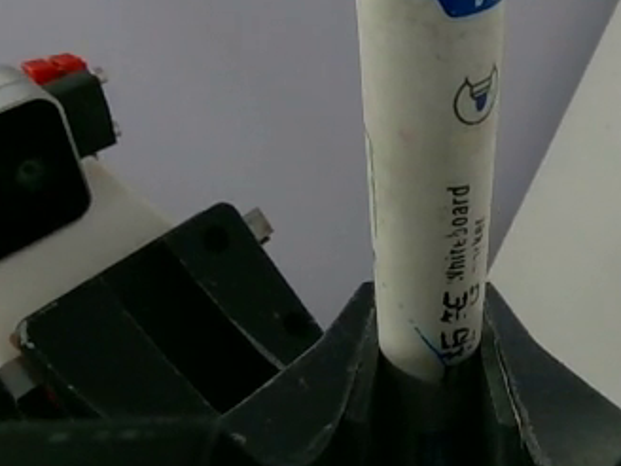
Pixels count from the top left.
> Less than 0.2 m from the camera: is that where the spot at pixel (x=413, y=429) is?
yep
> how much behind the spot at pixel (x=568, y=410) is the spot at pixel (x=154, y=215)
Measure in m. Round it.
0.14 m
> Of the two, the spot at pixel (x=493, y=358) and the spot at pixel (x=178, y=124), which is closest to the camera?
the spot at pixel (x=493, y=358)
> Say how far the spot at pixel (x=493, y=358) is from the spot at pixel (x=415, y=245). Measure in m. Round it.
0.02 m
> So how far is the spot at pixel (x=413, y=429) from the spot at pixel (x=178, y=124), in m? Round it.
0.58 m
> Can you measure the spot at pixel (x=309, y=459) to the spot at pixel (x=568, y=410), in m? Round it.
0.03 m
